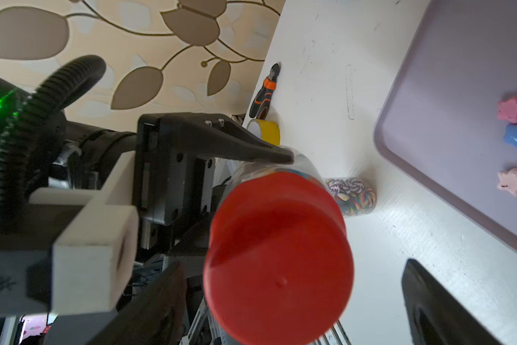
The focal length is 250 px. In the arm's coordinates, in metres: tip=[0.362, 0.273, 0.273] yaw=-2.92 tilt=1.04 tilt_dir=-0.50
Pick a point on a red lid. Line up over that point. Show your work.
Red lid: pixel (277, 264)
Spot straight below the gripper: (298, 274)
Gap right in the image ≈ -0.004 m
Gap up in the image ≈ 0.003 m
Image right, in the arm's axes = (cos(yaw), sin(yaw)) = (cos(-2.92), sin(-2.92)) = (-0.976, -0.220)
Image up, in the arm's axes = (-sin(yaw), cos(yaw)) = (0.220, -0.976)
Move = gap right · image right + gap up · image up = -0.004 · (-0.976, -0.220) + 0.003 · (0.220, -0.976) = (0.005, -0.002) m
Goal = tip + move = (0.362, 0.273) + (0.005, -0.002) = (0.367, 0.271) m
Distance to move = √(0.005² + (-0.002)²) = 0.005 m
Lined up before the move (within 0.02 m)? 0.005 < 0.02, so yes
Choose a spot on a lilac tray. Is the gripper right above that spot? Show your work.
Lilac tray: pixel (444, 72)
Spot straight below the gripper: (298, 274)
Gap right in the image ≈ -0.027 m, after correcting for the viewing angle (in raw pixels, the point is right of the landing spot)
Gap up in the image ≈ 0.148 m
Image right, in the arm's axes = (cos(yaw), sin(yaw)) = (cos(-2.92), sin(-2.92)) = (-0.976, -0.220)
Image up, in the arm's axes = (-sin(yaw), cos(yaw)) = (0.220, -0.976)
Move = gap right · image right + gap up · image up = -0.027 · (-0.976, -0.220) + 0.148 · (0.220, -0.976) = (0.059, -0.139) m
Goal = tip + move = (0.362, 0.273) + (0.059, -0.139) = (0.421, 0.134) m
Distance to move = √(0.059² + (-0.139)²) = 0.151 m
Lined up (within 0.02 m)? 0.151 ≥ 0.02, so no
